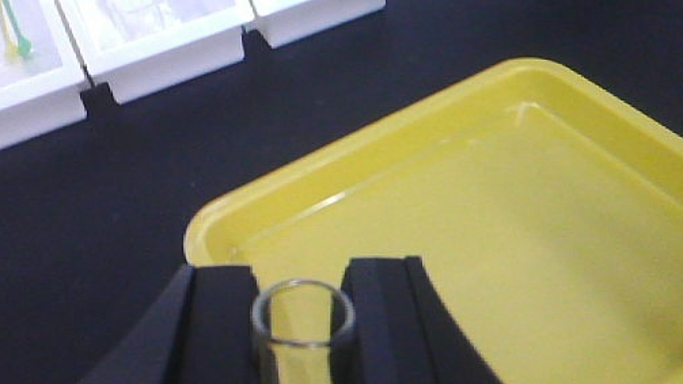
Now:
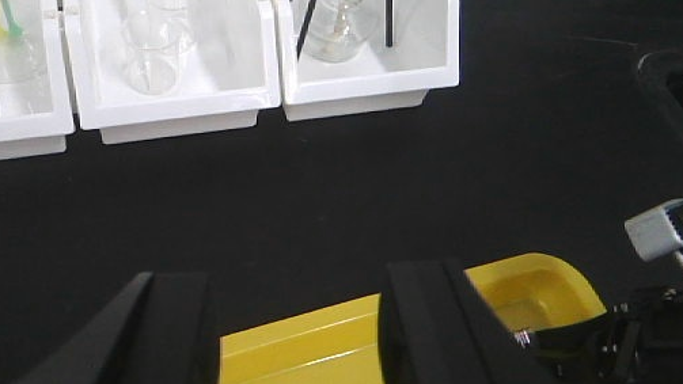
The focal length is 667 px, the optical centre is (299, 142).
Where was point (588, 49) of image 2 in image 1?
out of view
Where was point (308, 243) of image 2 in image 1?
[313, 121]
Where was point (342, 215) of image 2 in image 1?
[337, 95]
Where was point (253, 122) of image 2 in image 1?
[241, 54]
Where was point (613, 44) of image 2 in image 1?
out of view
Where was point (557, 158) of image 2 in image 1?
[518, 8]
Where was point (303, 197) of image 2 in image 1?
[299, 93]
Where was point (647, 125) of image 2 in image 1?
out of view
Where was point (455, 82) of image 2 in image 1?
out of view
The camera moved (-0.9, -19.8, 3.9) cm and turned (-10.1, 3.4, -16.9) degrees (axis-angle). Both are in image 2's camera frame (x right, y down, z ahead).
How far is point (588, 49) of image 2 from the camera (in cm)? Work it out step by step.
Same point in image 1: out of view, so can't triangulate
Estimated depth ≈ 70.4 cm
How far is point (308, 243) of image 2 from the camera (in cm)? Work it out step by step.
Same point in image 1: (313, 121)
Lens distortion: small
Corrected for the turn = (313, 121) rotated by (10.1, -3.4, 16.9) degrees = (297, 2)
Disparity in y = 2 - 243 = -241 px
Pixels from centre = 2 - 142 = -140 px
Depth = (focal length · move down - pixels from centre · move ahead) / disparity = (667 · (-19.8) - (-140) · 3.9) / (-241) = (-13206.6 - (-546)) / (-241) = -12660.6 / (-241) = 52.5 cm
